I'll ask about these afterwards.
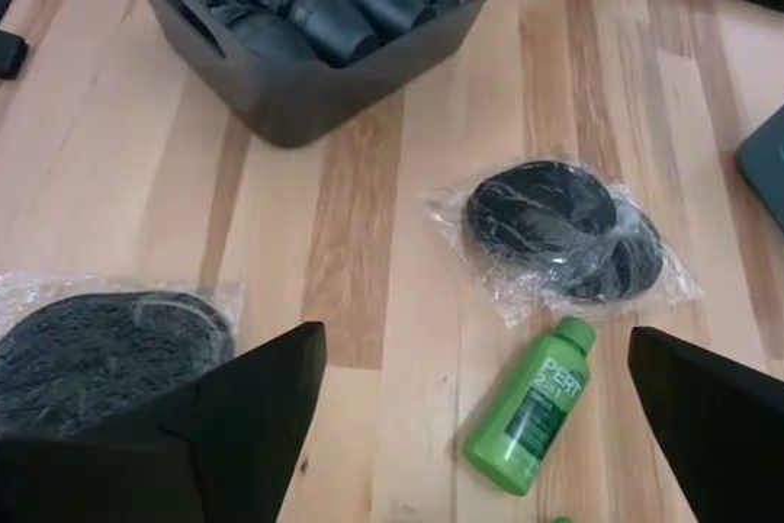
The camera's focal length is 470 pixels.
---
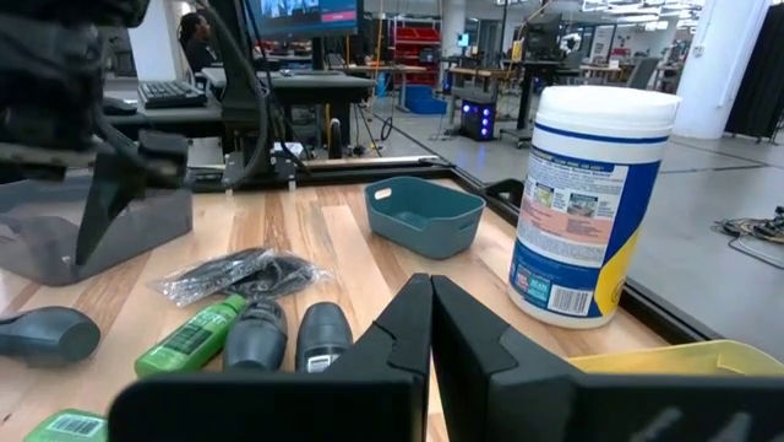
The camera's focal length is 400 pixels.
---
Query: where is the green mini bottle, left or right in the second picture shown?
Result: left
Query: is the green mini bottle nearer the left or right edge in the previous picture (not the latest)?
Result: right
